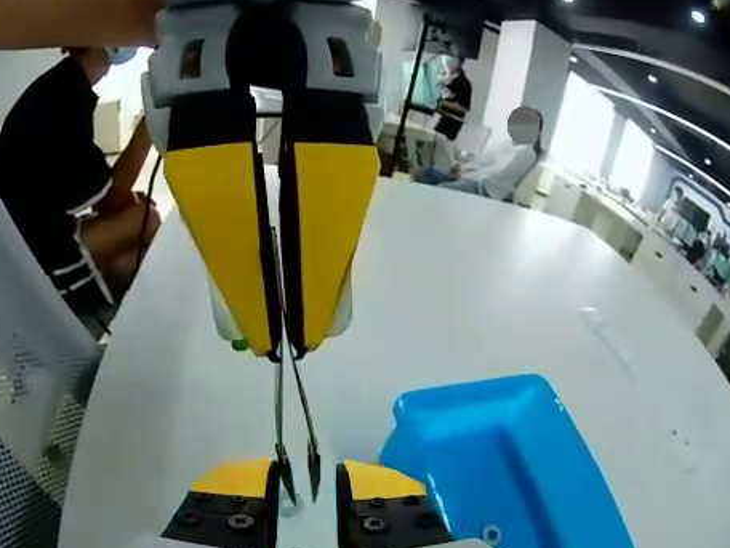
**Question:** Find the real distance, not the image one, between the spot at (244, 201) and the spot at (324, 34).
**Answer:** 2.8 inches

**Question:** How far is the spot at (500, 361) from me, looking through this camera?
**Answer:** 11.5 inches

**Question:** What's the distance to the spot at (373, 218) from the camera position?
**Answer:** 19.9 inches

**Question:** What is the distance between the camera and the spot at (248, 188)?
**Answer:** 2.7 inches

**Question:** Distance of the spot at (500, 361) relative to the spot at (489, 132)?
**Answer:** 134.5 inches

